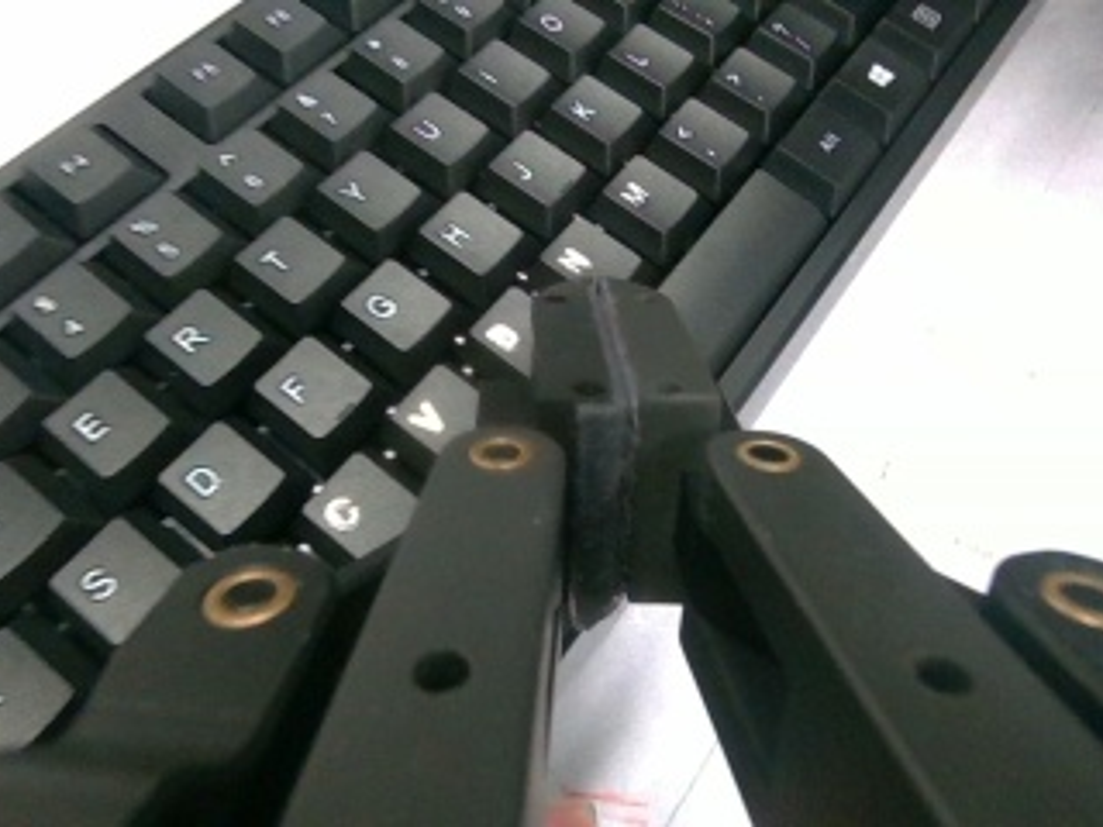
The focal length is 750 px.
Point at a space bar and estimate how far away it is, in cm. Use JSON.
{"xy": [749, 260], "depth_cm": 13.4}
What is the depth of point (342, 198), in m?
0.129
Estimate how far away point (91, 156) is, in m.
0.129
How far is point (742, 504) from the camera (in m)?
0.068
